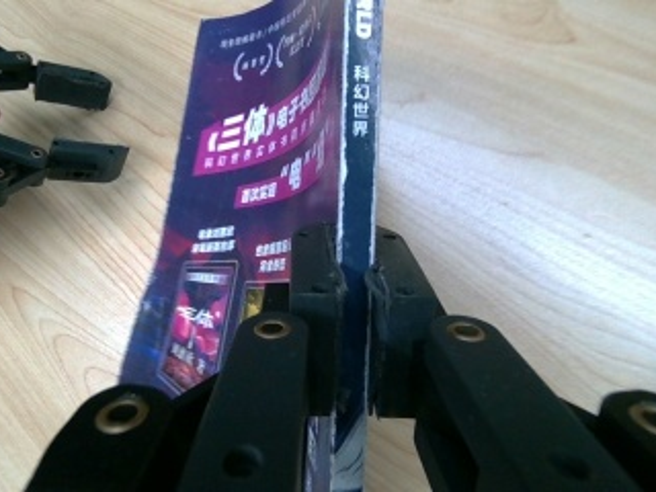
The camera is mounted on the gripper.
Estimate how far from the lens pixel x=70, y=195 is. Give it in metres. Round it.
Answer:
The depth is 0.27 m.
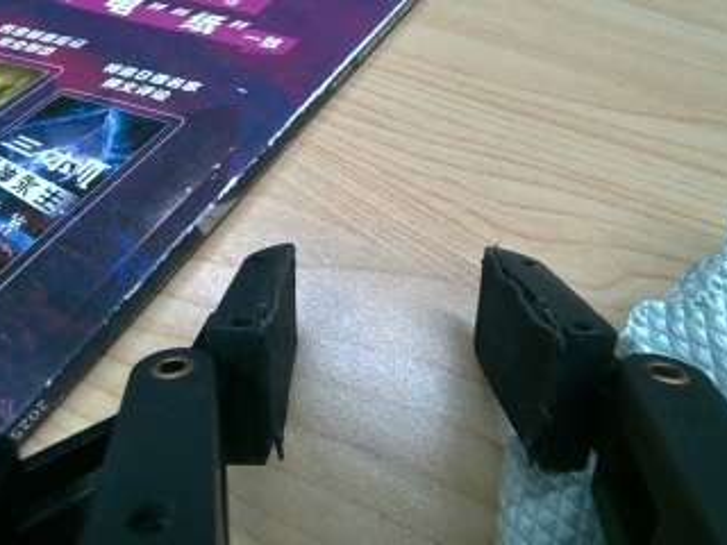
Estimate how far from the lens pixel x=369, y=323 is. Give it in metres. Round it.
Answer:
The depth is 0.11 m.
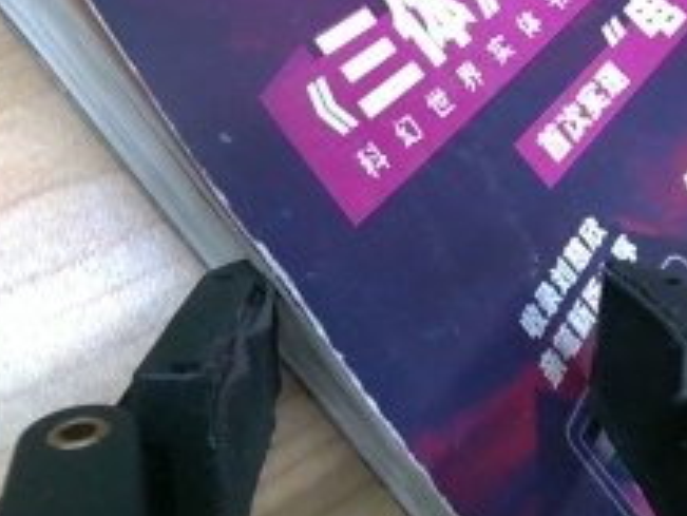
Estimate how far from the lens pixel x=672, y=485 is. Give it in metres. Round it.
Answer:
The depth is 0.07 m.
